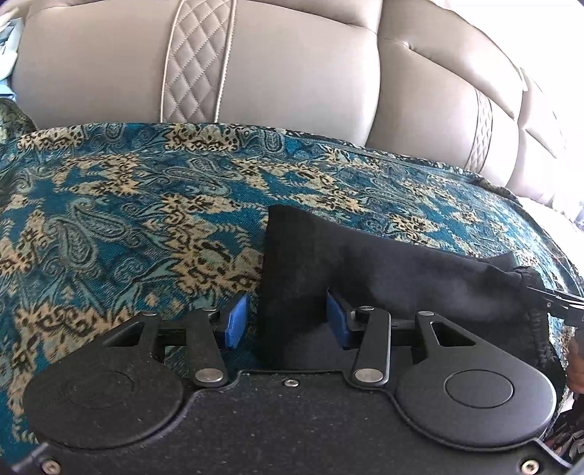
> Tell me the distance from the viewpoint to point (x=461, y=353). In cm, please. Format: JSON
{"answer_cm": 6.1}
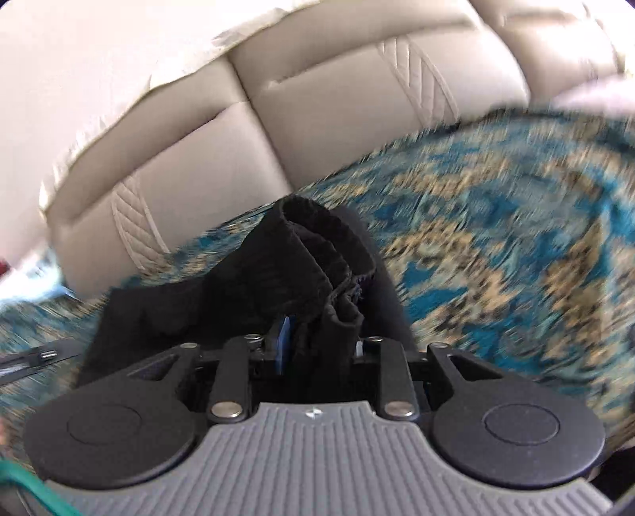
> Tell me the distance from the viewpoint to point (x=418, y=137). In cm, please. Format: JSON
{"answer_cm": 50.6}
